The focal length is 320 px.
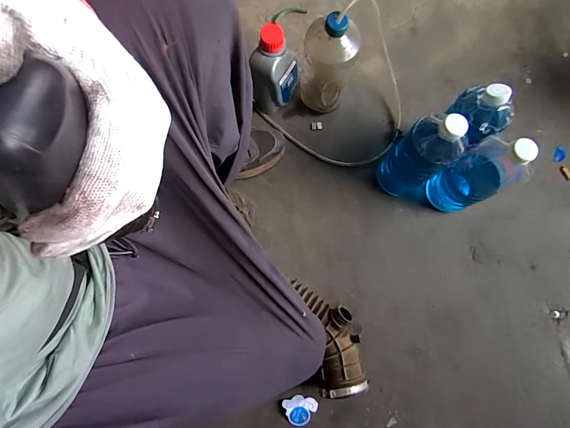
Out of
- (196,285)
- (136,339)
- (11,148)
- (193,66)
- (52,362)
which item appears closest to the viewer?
(11,148)

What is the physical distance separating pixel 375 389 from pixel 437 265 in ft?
0.985

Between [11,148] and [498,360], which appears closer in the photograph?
[11,148]

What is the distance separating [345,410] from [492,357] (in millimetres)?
342

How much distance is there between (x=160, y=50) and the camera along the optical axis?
25.0 centimetres

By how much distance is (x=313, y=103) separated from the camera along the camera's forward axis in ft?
2.483

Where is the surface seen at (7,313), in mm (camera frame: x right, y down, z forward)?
(-218, 78, 253)

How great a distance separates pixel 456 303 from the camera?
71.7 centimetres

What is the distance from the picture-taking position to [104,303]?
1.211 ft

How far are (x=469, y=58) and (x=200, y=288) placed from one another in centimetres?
85.7

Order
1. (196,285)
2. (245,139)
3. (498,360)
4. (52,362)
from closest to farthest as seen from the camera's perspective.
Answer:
1. (52,362)
2. (196,285)
3. (245,139)
4. (498,360)

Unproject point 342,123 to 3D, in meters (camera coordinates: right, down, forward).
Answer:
(0.142, -0.220, 0.789)

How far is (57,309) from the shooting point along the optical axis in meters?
0.303

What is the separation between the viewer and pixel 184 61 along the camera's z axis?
26.3 centimetres

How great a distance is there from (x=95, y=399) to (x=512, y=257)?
83.0 centimetres

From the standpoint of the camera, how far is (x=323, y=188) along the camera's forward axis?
2.515 feet

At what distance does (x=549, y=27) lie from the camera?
2.788 feet

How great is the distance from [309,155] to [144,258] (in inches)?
18.60

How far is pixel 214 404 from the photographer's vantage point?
0.415m

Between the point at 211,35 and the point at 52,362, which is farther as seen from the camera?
the point at 52,362

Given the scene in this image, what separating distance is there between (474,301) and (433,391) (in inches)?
8.42

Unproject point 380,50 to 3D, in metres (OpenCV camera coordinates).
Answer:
(0.239, -0.412, 0.811)

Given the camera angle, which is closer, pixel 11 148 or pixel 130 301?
pixel 11 148
